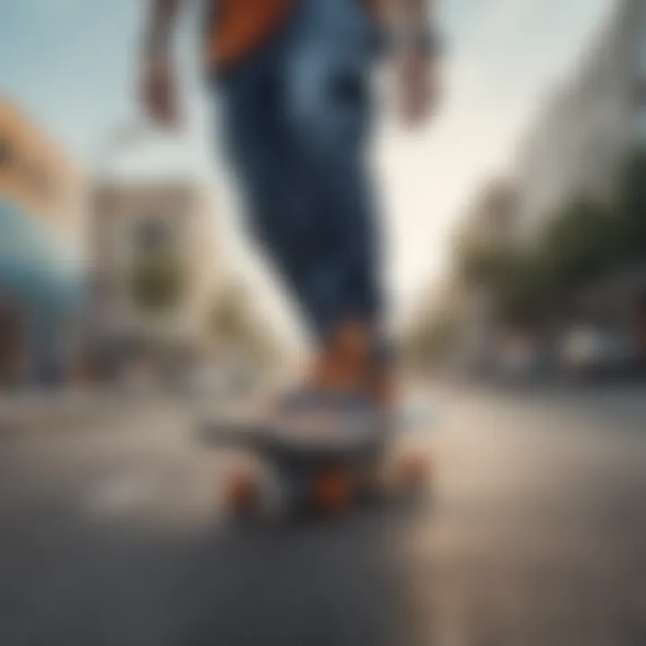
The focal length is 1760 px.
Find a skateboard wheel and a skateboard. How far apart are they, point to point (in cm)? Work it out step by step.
Skateboard wheel: pixel (241, 491), depth: about 339.6 cm
Skateboard: pixel (316, 466), depth: about 359.7 cm
Gap across the image: about 14.6 cm
Depth gap = 359.7 - 339.6 = 20.1 cm
Total distance = sqrt(gap across the image^2 + depth gap^2) = sqrt(14.6^2 + 20.1^2) = 24.8 cm
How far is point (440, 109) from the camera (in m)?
3.32
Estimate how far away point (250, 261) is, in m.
3.34
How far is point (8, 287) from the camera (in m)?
3.25
